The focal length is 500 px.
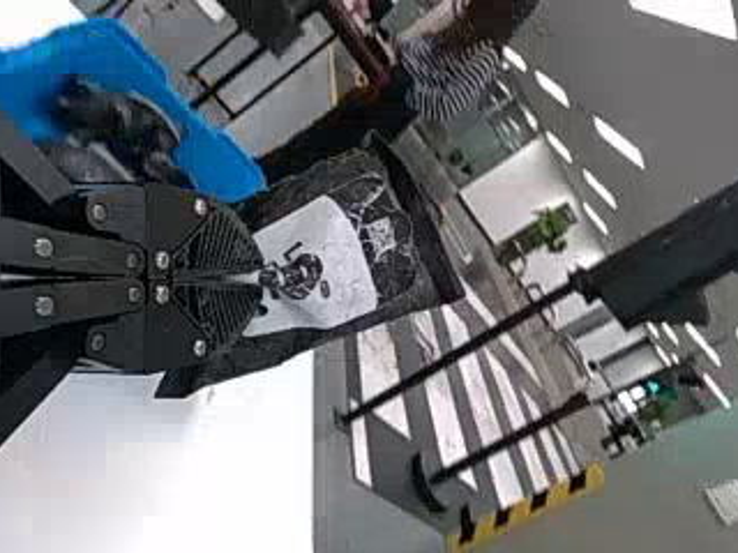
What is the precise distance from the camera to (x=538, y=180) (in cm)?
650.8

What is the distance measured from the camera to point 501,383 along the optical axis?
511.6 cm

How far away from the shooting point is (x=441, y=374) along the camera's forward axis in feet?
12.050

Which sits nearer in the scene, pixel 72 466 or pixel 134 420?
pixel 72 466

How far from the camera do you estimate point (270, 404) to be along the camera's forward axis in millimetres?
534

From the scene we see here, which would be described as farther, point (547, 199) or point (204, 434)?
point (547, 199)

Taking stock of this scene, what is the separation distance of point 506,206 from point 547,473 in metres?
3.467

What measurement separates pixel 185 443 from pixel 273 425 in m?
0.113

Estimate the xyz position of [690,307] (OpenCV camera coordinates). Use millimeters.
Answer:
(1181, 115, 1723)

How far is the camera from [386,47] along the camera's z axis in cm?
177.1

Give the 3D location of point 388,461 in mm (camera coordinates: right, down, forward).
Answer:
(95, 853, 2302)

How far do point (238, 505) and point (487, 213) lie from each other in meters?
6.602

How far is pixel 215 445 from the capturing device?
0.442 metres

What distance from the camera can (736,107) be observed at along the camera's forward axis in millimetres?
3154

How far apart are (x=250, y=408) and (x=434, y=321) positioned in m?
3.903

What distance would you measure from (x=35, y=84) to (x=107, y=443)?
0.325m

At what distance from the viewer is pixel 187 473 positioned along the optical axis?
404mm

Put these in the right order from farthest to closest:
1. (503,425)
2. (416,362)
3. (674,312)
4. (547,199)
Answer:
(547,199) → (503,425) → (416,362) → (674,312)

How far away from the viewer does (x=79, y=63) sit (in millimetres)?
513

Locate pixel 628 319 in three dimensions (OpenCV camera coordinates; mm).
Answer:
(944, 155, 1733)

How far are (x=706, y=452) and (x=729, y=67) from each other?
100.63 inches

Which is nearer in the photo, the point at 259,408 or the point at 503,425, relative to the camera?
the point at 259,408

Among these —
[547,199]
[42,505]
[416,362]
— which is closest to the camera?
[42,505]
